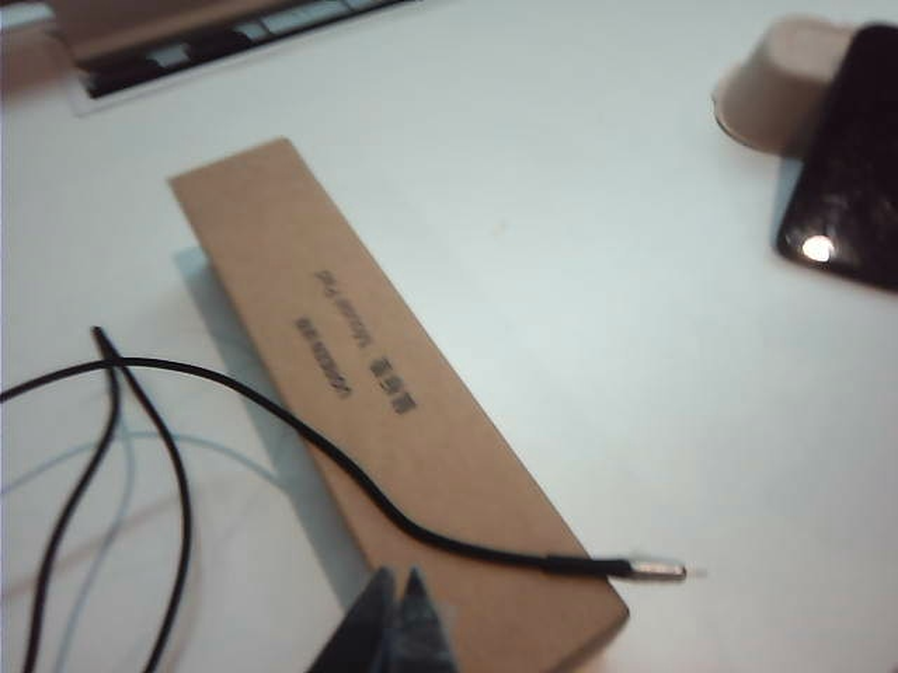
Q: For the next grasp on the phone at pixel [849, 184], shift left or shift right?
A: Easy: right.
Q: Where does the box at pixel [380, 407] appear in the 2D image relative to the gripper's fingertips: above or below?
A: The box at pixel [380, 407] appears above the gripper's fingertips in the 2D image.
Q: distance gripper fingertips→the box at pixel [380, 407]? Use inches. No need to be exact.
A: About 6 inches straight-line.
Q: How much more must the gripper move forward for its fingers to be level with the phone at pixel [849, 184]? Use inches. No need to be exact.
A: That'd be 12 inches.
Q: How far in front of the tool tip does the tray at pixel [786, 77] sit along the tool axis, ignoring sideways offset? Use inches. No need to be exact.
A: Still 15 inches.
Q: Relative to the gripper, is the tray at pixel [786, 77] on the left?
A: no
